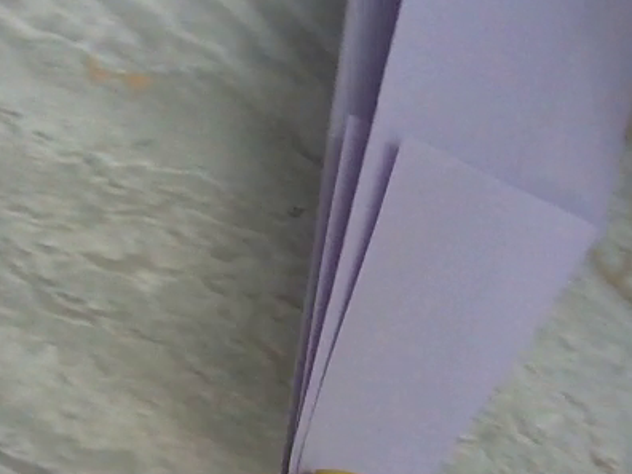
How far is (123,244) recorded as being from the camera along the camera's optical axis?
12.1 centimetres

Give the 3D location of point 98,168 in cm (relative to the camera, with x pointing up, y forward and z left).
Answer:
(1.3, 11.8, 4.2)

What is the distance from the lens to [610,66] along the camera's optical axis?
155 millimetres

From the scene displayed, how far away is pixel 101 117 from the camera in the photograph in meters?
0.118

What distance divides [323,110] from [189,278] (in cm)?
4.5

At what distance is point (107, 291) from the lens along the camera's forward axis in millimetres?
121

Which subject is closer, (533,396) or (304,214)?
(304,214)

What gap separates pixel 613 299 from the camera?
0.163m

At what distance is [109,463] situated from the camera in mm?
123

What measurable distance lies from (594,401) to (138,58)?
0.140 metres

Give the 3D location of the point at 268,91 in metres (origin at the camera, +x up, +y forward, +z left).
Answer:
(0.029, 0.128, 0.010)

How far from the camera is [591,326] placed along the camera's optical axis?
0.162m

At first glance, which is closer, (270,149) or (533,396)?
(270,149)

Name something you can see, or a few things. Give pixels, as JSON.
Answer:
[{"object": "paper plane", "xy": [479, 157]}]

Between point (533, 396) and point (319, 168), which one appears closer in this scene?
point (319, 168)

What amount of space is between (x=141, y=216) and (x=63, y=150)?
1.9 centimetres

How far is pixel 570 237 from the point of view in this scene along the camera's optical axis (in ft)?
0.490
